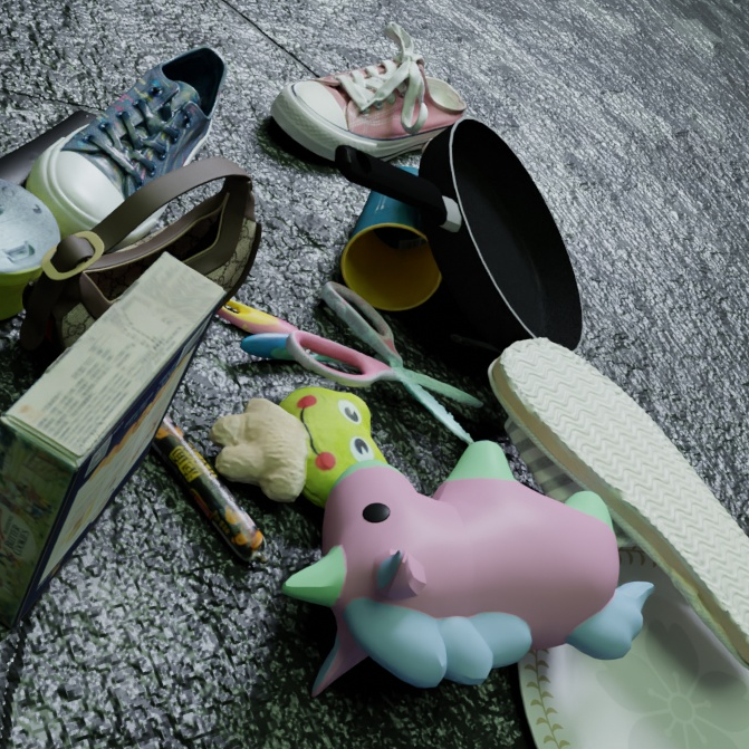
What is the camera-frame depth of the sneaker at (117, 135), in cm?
73.6
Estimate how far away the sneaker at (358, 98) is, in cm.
94.4
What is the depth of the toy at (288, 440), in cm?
64.4
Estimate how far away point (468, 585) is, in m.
0.526
